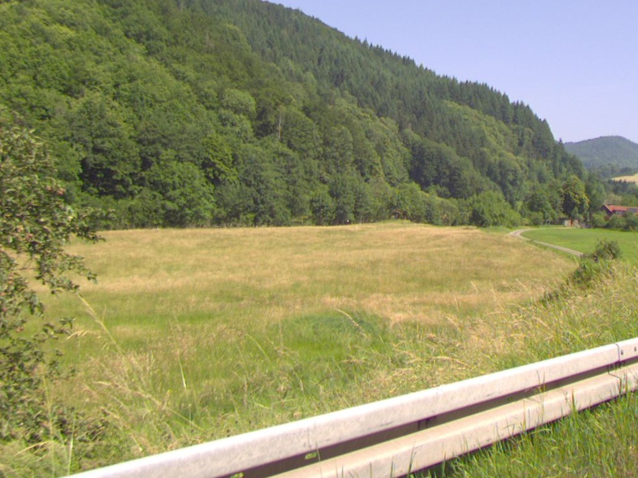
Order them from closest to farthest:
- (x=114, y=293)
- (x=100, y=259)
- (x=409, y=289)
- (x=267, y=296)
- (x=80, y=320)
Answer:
(x=80, y=320) → (x=114, y=293) → (x=267, y=296) → (x=409, y=289) → (x=100, y=259)

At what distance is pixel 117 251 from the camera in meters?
79.6

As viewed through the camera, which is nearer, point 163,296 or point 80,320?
point 80,320

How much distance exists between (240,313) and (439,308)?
1446cm

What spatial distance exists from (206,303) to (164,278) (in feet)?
59.4

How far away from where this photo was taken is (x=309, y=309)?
47.6m

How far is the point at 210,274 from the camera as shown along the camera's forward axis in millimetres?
62643

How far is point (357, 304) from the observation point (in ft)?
162

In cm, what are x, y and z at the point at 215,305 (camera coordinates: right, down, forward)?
(-692, 426, 4537)

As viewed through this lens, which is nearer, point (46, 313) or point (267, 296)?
point (46, 313)

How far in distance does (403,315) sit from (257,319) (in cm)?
1017

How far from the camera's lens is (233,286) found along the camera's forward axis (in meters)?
53.2

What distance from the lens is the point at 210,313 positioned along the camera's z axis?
144ft

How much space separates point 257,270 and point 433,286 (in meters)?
16.8

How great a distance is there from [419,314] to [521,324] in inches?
296

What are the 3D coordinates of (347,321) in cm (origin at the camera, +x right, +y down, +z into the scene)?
(181, 498, 4256)

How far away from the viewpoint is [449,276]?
70777 mm

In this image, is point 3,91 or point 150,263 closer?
point 3,91

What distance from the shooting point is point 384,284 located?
6071cm

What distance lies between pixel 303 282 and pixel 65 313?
21.7 meters

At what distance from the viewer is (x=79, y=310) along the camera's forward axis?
41.7m

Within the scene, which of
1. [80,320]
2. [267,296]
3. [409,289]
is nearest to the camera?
[80,320]

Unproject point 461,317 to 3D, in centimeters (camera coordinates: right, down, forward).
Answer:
(987, 522, 4665)
